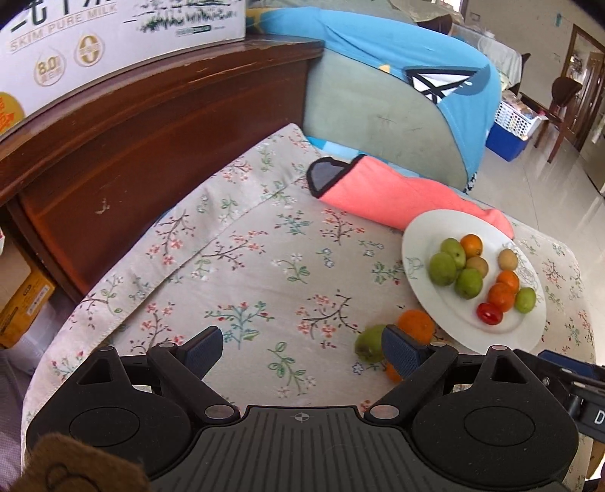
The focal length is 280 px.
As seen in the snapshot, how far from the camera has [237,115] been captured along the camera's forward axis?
0.301 m

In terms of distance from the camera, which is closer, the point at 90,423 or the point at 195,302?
the point at 90,423

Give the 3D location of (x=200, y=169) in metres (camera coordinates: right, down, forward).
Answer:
(-0.115, -0.104, 0.292)

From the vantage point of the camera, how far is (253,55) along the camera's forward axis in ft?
0.815

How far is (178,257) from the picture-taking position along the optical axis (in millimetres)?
254

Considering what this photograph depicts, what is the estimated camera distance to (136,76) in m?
0.164

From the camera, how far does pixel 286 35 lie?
36.6cm

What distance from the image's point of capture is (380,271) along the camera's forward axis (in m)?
0.276

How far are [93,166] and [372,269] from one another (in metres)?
0.273

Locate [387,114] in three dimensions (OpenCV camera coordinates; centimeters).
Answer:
(13.5, -23.7, 39.5)

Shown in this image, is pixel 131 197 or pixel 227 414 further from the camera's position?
pixel 131 197

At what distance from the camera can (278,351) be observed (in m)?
0.215

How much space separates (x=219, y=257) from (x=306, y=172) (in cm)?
19.0

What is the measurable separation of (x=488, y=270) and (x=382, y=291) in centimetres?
14.7

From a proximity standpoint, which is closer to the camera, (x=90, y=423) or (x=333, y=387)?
(x=90, y=423)

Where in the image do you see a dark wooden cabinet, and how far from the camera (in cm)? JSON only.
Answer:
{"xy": [151, 144], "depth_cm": 21.5}

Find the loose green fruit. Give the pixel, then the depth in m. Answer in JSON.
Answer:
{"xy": [369, 343], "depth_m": 0.202}

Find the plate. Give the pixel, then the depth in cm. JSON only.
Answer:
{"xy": [424, 231], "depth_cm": 30.0}

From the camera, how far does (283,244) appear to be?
11.34 inches

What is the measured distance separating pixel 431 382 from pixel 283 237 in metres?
0.240
